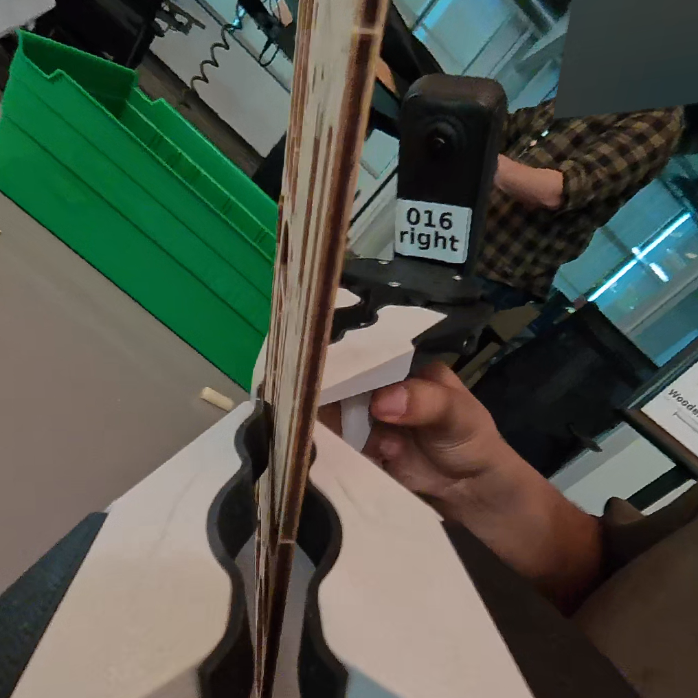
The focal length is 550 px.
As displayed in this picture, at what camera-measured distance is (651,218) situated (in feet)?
18.690

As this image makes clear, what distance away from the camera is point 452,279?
0.979ft

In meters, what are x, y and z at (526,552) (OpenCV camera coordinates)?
(0.112, 0.133, 0.348)

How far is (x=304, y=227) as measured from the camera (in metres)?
0.096

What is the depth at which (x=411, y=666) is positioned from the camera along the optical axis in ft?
0.212

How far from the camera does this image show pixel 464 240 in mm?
303

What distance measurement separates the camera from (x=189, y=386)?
1.336 feet

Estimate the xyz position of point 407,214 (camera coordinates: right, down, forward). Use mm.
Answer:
(27, -62, 308)

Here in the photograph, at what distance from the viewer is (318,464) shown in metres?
0.107

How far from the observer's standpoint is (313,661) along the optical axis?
0.220ft

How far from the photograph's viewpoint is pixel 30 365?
299 mm
